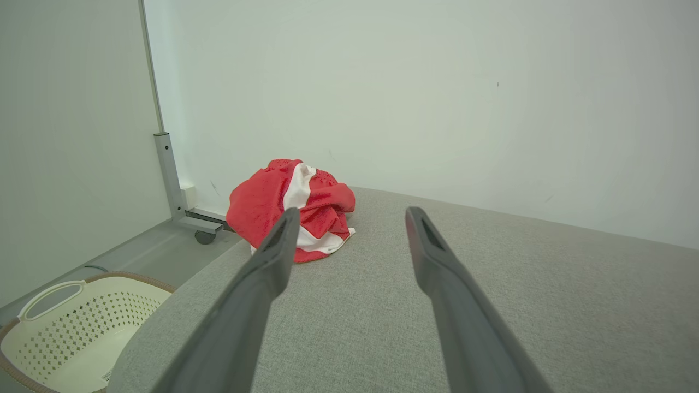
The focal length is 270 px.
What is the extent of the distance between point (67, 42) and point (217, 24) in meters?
0.343

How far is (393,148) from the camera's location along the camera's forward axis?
698 millimetres

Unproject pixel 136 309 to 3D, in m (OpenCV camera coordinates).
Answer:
(-0.464, 0.264, 0.571)

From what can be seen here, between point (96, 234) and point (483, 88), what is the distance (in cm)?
105.5

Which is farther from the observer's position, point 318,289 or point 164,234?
point 164,234

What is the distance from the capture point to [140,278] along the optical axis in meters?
0.560

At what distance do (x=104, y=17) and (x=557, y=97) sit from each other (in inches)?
42.32

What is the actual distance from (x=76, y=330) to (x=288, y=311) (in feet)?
1.839

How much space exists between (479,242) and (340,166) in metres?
0.460

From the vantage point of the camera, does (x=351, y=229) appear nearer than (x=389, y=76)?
Yes

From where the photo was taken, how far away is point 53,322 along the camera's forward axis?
0.471 metres

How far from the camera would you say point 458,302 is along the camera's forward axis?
6.7 cm

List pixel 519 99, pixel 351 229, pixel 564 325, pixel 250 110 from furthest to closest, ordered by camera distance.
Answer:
1. pixel 250 110
2. pixel 519 99
3. pixel 351 229
4. pixel 564 325

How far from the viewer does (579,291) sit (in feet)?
0.945

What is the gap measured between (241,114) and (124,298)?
548 mm

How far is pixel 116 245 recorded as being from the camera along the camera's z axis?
0.767 metres

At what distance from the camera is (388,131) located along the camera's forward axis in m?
0.690

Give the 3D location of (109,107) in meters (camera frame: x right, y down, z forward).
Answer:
(-0.630, -0.214, 0.684)

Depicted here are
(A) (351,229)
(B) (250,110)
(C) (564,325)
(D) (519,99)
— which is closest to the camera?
(C) (564,325)

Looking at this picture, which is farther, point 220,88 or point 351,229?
point 220,88

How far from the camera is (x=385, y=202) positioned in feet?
1.690

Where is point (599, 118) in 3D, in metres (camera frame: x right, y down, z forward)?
(0.517, -0.145, 0.533)

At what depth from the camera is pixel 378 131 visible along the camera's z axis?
69.8 cm
